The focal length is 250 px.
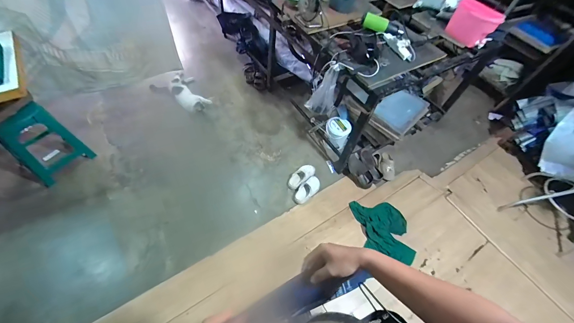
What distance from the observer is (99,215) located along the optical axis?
5.472 ft

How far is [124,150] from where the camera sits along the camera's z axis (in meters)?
1.96

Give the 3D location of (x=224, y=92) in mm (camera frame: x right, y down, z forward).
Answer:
(-615, -678, 2506)

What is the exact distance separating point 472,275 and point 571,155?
1.19m

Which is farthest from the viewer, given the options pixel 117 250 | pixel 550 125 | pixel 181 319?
pixel 550 125

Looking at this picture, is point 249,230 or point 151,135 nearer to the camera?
point 249,230

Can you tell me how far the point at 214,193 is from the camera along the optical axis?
1.95m

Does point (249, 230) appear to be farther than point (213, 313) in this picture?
Yes

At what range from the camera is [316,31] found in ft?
4.89

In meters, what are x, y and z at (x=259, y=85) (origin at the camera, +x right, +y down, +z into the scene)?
(-0.277, -0.772, 2.569)

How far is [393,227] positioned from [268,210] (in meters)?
0.85

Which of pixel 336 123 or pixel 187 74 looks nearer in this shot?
pixel 336 123

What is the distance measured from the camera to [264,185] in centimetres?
188.8

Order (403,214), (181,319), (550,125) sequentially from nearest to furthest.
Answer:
(181,319) < (403,214) < (550,125)

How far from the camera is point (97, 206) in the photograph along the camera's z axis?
168.4 centimetres

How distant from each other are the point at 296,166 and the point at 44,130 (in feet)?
6.35

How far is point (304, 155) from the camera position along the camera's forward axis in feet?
6.81

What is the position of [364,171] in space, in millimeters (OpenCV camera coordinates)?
(584, 75, 1904)

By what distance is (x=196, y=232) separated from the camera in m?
1.76

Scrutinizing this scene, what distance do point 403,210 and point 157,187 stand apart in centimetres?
182.0

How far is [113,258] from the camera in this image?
5.129 feet

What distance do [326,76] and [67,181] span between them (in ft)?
6.31

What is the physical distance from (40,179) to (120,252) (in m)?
0.83
